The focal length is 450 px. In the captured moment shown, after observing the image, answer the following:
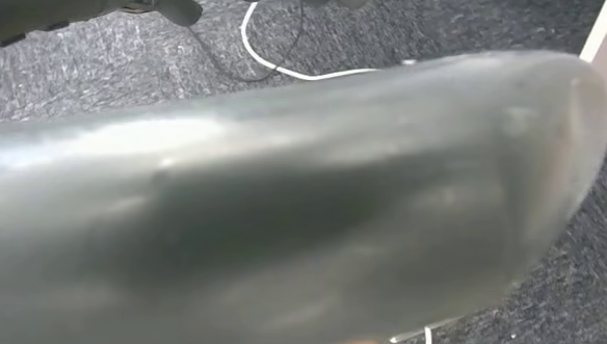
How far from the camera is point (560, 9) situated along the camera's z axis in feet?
2.460

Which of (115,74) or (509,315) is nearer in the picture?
(509,315)

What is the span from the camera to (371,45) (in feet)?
2.522

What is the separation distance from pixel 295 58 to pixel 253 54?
76mm

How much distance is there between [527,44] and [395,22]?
0.209m

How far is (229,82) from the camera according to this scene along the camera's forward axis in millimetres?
768

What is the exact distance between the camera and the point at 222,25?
81.0cm

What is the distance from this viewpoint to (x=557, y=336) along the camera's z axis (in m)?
0.568

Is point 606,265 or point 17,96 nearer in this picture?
point 606,265

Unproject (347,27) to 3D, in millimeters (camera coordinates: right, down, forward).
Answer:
(75, -251, 784)

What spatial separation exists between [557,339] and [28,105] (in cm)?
92.1

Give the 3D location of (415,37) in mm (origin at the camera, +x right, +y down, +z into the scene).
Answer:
(185, -224, 764)

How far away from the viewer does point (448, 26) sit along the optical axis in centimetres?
76.4

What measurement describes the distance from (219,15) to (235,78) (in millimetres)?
144

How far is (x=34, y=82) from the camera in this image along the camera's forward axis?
819 millimetres

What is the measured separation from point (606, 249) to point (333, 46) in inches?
19.32

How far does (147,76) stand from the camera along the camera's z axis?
795 mm

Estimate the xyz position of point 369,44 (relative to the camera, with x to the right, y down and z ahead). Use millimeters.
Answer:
(110, -217, 769)

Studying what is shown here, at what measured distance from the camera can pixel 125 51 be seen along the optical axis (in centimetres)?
81.9

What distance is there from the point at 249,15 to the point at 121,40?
10.03 inches

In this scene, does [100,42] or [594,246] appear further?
[100,42]
